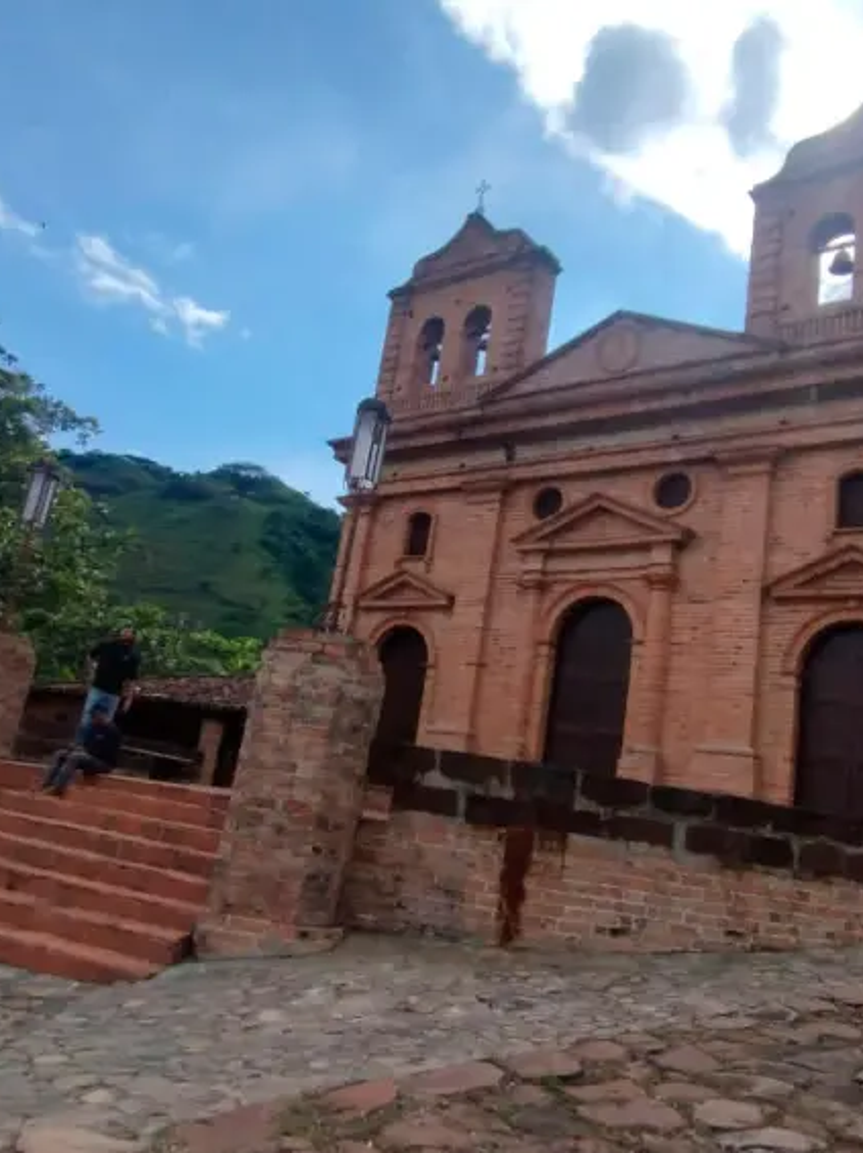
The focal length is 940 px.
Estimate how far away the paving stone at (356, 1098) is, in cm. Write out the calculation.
Edges: (325, 1104), (399, 1087)
Real size ~ 29.7 cm
Size in the image = sqrt((399 - 325)**2 + (1104 - 1087)**2) = 76 px
Distance from the camera = focal length * real size / size in the image = 940 * 29.7 / 76 = 367.3 cm
